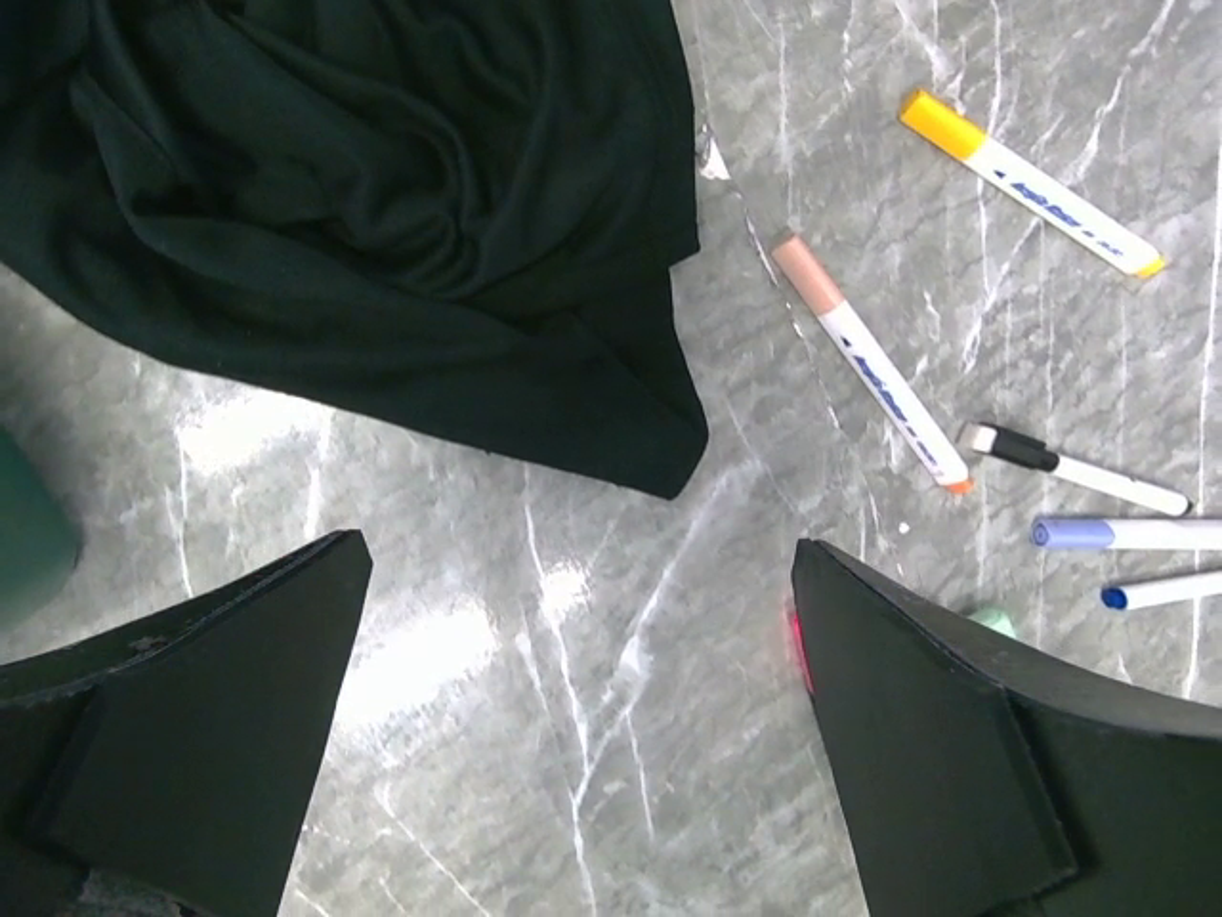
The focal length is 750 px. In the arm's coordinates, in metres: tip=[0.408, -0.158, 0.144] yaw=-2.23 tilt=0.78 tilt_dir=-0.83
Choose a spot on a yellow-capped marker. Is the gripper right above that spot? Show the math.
Yellow-capped marker: at (923, 113)
Going straight down, the gripper lands at: (538, 470)
Error right in the picture ≈ 0.138 m
Error up in the picture ≈ 0.130 m
Picture right, in the arm's axes = (cos(yaw), sin(yaw)) = (cos(-2.23), sin(-2.23)) = (-0.612, -0.790)
Picture up, in the arm's axes = (-sin(yaw), cos(yaw)) = (0.790, -0.612)
Move = error right × picture right + error up × picture up = 0.138 × (-0.612, -0.790) + 0.130 × (0.790, -0.612) = (0.018, -0.189) m
New position = tip + move = (0.408, -0.158) + (0.018, -0.189) = (0.426, -0.347) m
Length of the move = √(0.018² + (-0.189)²) = 0.190 m
Lined up (within 0.02 m)? 0.190 ≥ 0.02, so no
